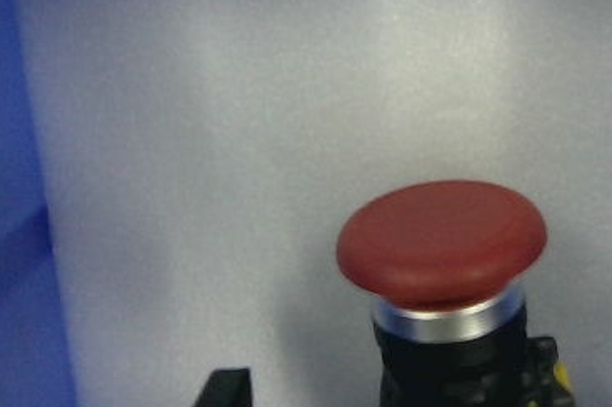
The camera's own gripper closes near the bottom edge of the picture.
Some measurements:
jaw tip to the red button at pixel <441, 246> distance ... 41 mm.
